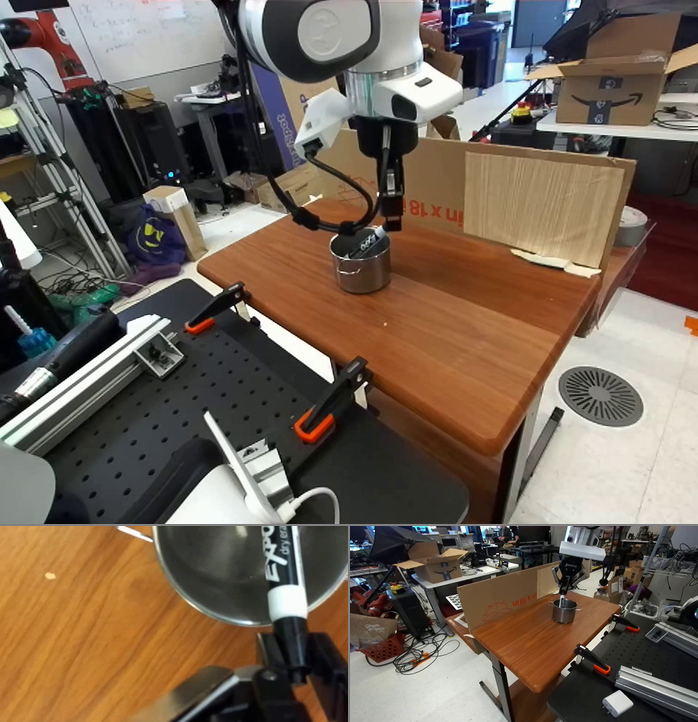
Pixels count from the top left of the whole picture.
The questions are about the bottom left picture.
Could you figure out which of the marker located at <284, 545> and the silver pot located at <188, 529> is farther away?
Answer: The silver pot
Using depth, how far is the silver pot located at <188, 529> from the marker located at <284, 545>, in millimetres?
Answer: Approximately 82 millimetres
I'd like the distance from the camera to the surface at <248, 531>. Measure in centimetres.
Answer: Approximately 23.3 centimetres
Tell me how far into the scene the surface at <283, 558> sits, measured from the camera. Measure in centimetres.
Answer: Approximately 16.1 centimetres
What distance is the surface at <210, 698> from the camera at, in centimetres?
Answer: Approximately 11.2 centimetres
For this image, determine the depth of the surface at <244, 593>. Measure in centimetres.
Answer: Approximately 21.9 centimetres
